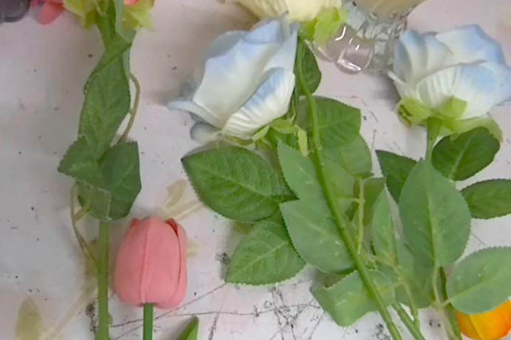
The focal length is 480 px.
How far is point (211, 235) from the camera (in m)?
0.278
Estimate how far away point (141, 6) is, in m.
0.277
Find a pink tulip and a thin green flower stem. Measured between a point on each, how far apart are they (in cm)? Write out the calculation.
Pink tulip: pixel (151, 258), depth ~ 22.8 cm
Thin green flower stem: pixel (335, 208), depth ~ 28.0 cm
Gap across the image ~ 10.3 cm
Depth gap = 28.0 - 22.8 = 5.2 cm
Straight-line distance = sqrt(gap across the image**2 + depth gap**2) = sqrt(10.3**2 + 5.2**2) = 11.5 cm
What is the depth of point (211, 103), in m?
0.258
